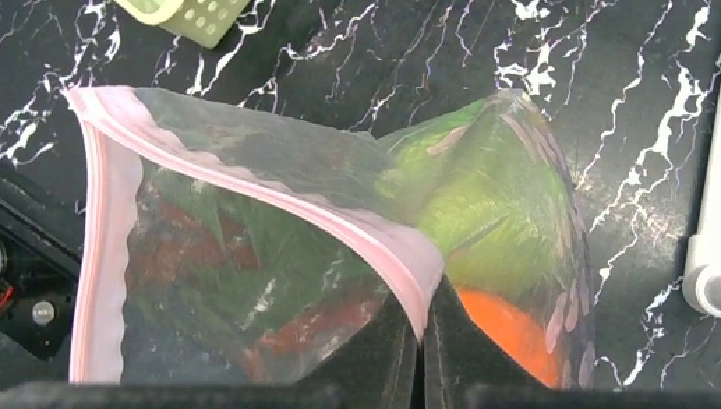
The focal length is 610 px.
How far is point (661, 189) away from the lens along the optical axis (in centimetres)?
39.8

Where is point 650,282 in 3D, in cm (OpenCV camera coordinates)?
(19.9, 5.4, 39.6)

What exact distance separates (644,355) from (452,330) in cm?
34.9

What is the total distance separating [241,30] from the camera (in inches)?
19.67

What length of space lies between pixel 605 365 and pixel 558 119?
0.175 m

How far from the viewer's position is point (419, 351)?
0.098 meters

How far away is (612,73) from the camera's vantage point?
0.414 meters

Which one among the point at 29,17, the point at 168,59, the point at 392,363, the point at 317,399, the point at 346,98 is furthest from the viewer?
the point at 29,17

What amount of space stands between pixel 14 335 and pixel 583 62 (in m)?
0.502

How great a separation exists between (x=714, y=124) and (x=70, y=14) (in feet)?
1.719

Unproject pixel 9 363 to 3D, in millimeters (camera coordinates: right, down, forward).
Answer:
(-290, 132, 534)

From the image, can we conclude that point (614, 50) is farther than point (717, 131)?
Yes

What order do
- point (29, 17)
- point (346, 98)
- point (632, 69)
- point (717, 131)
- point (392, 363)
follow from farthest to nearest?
point (29, 17) > point (346, 98) > point (632, 69) > point (717, 131) > point (392, 363)

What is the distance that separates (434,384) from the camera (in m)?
0.082

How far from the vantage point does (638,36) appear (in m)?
0.411

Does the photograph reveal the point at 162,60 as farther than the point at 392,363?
Yes

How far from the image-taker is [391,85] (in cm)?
46.0

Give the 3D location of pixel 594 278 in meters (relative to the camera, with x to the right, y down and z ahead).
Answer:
(0.164, 0.052, 0.407)

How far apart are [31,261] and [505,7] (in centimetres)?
43.2

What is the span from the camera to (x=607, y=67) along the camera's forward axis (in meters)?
0.416

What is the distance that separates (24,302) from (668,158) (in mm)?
517

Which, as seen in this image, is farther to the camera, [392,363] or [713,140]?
[713,140]

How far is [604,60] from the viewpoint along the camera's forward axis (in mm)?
416
